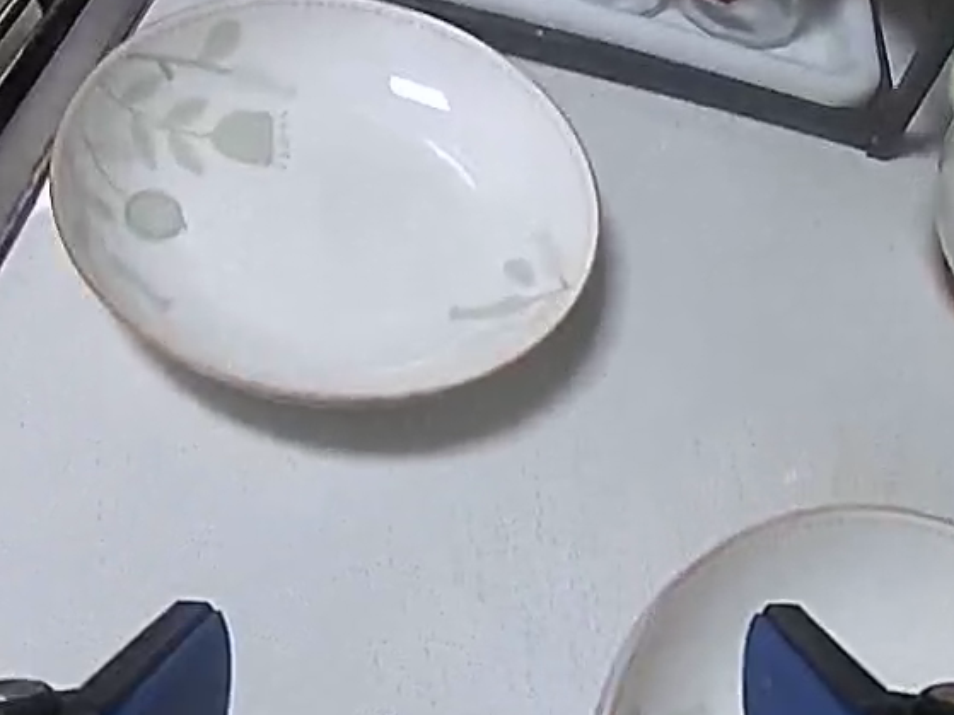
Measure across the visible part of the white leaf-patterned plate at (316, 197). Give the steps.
Physical span ~ 18.3 cm
Edge pixels: (52, 197), (596, 197)
Apparent span = 596 - 52 = 544 px
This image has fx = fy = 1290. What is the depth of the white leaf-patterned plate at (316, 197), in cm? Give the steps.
Distance from the camera = focal length * physical span / apparent span = 1290 * 18.3 / 544 = 43.4 cm
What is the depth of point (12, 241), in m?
0.419
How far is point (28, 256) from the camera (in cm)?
41.5
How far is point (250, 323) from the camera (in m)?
0.416
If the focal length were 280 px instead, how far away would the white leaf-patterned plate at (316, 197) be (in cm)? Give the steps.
Distance from the camera = focal length * physical span / apparent span = 280 * 18.3 / 544 = 9.4 cm
